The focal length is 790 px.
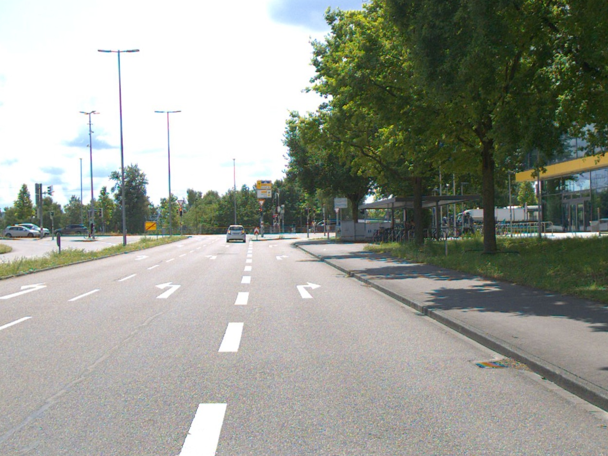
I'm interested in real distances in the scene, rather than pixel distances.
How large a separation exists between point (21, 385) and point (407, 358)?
4305 millimetres

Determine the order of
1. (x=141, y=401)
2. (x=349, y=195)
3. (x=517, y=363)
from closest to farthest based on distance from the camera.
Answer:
(x=141, y=401) < (x=517, y=363) < (x=349, y=195)

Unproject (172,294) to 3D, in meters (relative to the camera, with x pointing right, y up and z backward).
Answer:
(-3.08, -1.49, -18.60)

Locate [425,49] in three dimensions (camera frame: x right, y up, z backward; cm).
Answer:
(272, 380, -1758)

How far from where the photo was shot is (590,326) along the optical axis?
35.8 feet

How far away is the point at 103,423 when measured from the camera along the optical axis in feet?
20.8

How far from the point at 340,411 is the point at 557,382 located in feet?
8.32

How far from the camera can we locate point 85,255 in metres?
38.0

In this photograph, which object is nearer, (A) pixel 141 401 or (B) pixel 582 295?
(A) pixel 141 401

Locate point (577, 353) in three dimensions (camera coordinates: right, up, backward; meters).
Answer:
(3.10, -1.35, -8.90)

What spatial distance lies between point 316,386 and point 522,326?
445cm

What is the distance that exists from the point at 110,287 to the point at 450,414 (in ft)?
51.2

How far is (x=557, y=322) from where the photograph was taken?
11.4m

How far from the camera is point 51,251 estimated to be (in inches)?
1431

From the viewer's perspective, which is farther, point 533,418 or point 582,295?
point 582,295

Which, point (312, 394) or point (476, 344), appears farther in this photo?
point (476, 344)

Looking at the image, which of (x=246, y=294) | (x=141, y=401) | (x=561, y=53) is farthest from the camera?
(x=561, y=53)

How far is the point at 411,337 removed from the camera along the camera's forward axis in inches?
444

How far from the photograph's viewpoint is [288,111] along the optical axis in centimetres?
4044

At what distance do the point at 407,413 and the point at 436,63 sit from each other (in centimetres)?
1221

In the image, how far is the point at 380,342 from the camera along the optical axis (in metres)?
10.7

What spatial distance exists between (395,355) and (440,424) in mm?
3470

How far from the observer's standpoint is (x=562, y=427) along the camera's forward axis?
239 inches
